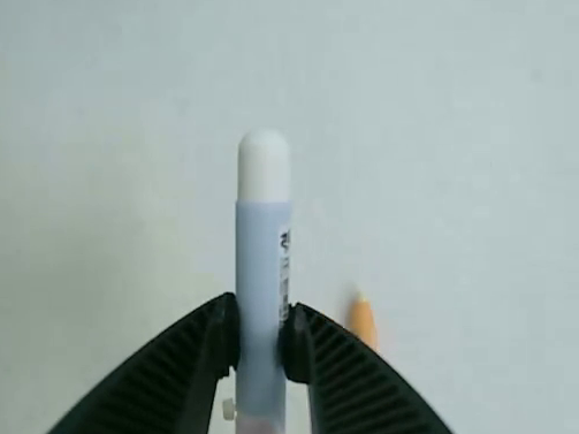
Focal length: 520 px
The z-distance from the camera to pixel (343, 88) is twenty-nine centimetres.
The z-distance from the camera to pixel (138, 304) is twenty-six centimetres.
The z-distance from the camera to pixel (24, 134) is twenty-eight centimetres.
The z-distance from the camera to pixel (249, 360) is thirteen centimetres.
